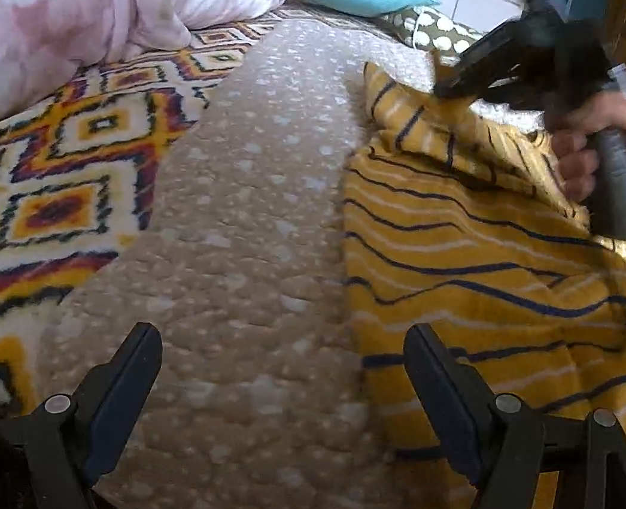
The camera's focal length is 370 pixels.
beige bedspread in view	1
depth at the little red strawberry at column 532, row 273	Not found
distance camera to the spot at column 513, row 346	18 cm
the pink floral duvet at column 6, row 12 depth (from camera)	18 cm
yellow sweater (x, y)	column 496, row 257
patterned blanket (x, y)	column 6, row 211
